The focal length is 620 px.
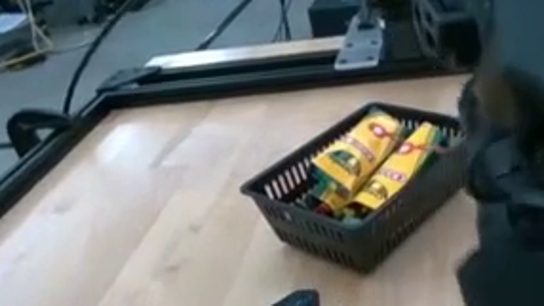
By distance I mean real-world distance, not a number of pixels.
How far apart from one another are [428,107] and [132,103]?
36.8 cm

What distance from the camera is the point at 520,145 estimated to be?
0.236 m

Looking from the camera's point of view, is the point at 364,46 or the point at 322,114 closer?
the point at 322,114

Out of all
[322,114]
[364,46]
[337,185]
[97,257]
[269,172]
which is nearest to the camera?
[337,185]

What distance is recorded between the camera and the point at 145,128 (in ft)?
2.381

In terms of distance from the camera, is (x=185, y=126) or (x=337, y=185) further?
(x=185, y=126)

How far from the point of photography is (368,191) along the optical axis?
407 mm

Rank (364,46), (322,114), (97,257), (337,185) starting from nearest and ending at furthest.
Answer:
1. (337,185)
2. (97,257)
3. (322,114)
4. (364,46)

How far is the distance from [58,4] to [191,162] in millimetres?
4769

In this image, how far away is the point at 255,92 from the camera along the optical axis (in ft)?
2.434

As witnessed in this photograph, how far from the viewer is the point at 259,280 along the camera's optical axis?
0.433 metres

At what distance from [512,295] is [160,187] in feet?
1.374

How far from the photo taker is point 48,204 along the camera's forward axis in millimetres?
616

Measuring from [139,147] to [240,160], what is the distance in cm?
13.3

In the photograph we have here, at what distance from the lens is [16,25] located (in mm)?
4247

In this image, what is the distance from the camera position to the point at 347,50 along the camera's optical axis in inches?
29.34

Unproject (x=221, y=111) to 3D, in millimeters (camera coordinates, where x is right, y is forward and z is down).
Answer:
(-52, 723, -46)

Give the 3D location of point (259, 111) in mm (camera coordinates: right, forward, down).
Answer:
(-10, 700, -45)

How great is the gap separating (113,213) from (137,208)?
22mm

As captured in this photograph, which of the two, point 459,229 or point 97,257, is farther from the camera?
point 97,257

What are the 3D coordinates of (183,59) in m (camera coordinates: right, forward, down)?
(-0.110, 0.874, -0.122)

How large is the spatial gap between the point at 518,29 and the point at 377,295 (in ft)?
0.772

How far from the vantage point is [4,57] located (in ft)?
13.897
